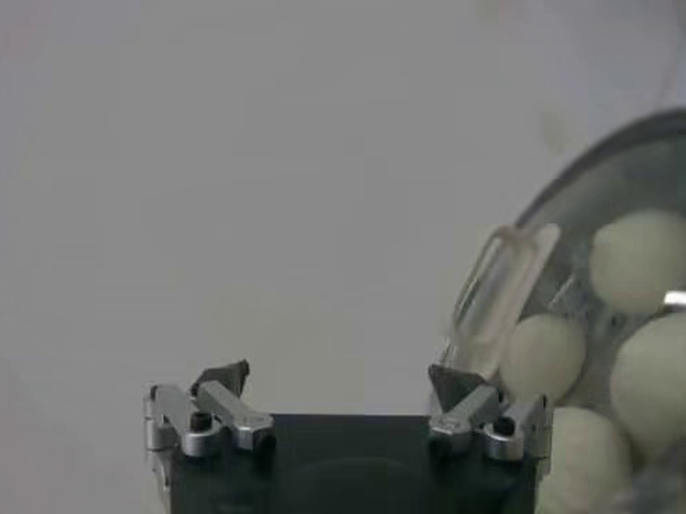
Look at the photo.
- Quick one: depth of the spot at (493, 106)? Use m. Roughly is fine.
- About 0.69 metres.
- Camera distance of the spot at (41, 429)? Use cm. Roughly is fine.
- About 55 centimetres.
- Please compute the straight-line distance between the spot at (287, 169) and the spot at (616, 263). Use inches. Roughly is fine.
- About 17 inches.
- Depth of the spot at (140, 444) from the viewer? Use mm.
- About 570 millimetres.
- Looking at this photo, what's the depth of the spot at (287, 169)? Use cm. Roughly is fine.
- About 65 centimetres.
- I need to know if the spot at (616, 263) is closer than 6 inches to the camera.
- No.
